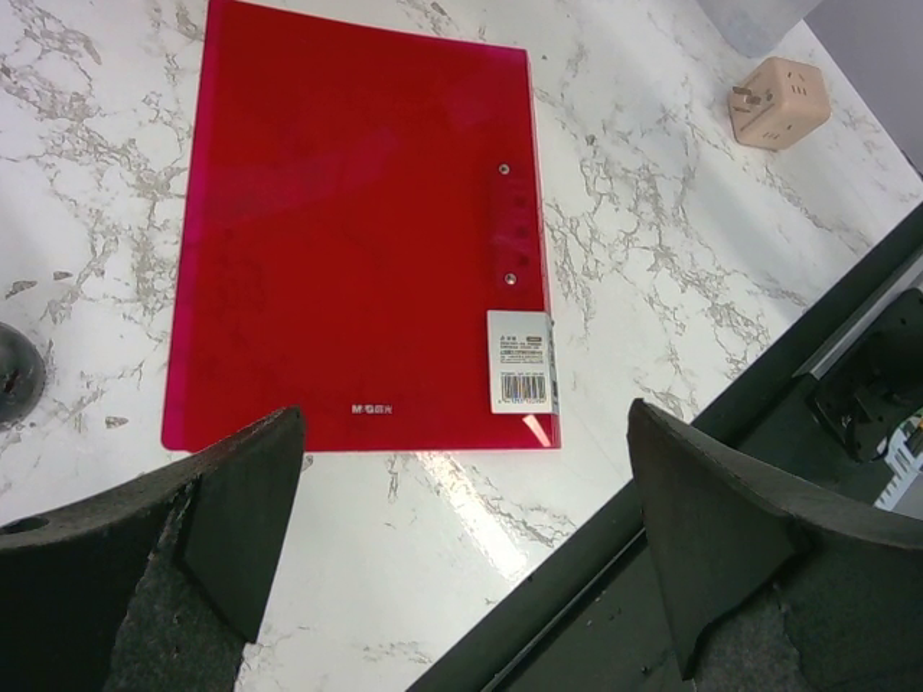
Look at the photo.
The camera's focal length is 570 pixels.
What's the approach-axis offset to the barcode sticker @ (x=524, y=388) from the fingertips? Report lengths in centimetres.
13.8 cm.
What's the z-distance of the red folder @ (x=364, y=219) from the camera? Report lengths in centimetres.
38.0 cm.
sideways offset the red folder @ (x=364, y=219) vs gripper
Report lengths in centimetres.
6.9 cm to the left.
Relative to the hand, does the barcode sticker @ (x=524, y=388) fall on the left or right?
Right.
